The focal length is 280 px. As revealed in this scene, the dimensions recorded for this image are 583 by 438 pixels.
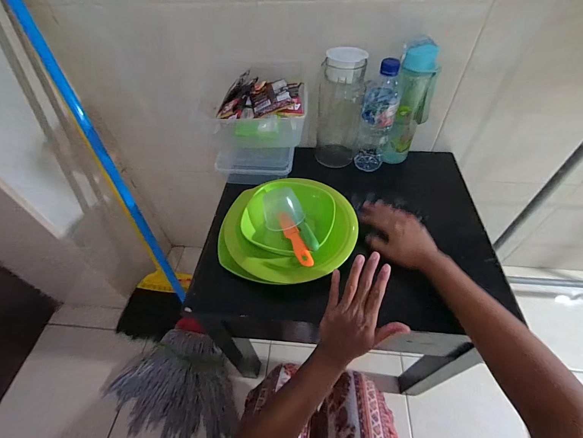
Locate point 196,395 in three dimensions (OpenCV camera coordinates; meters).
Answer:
(-0.270, 0.497, 0.797)

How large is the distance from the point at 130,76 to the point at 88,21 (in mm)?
150

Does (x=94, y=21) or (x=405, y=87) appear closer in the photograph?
(x=405, y=87)

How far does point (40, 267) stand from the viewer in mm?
918

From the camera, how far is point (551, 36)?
541 millimetres

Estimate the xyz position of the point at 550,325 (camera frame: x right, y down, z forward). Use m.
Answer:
(0.950, 0.389, 1.037)

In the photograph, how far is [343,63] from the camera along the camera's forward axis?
51.0 centimetres

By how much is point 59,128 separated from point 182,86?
396 millimetres

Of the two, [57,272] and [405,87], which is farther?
[57,272]

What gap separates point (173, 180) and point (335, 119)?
66.8 cm

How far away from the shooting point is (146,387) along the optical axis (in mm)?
808

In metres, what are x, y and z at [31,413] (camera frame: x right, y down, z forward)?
(-0.740, 0.551, 0.802)

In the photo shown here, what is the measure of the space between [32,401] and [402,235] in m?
1.12

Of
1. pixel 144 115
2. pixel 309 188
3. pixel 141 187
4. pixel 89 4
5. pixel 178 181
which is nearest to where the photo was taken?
pixel 309 188

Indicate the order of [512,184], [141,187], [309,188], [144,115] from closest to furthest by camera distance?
1. [309,188]
2. [512,184]
3. [144,115]
4. [141,187]

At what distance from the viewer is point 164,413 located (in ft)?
2.55

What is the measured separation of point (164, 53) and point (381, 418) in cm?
105.3

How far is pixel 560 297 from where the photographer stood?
1056 mm

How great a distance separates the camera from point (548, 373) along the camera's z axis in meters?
0.30

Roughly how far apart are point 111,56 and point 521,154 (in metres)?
1.03

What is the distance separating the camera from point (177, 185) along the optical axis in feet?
3.41

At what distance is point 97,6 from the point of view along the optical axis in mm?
622

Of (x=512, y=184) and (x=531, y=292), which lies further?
(x=531, y=292)
